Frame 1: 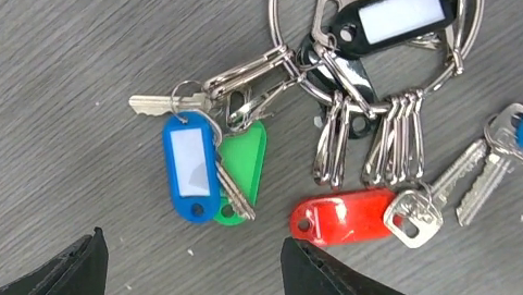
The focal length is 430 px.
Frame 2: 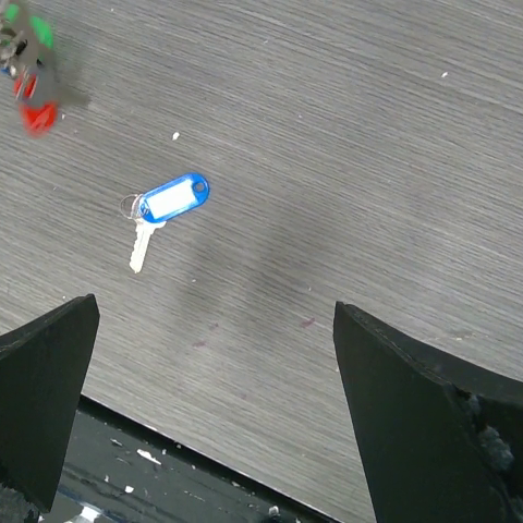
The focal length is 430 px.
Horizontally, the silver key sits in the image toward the left.
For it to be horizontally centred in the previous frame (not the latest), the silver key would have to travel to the left.
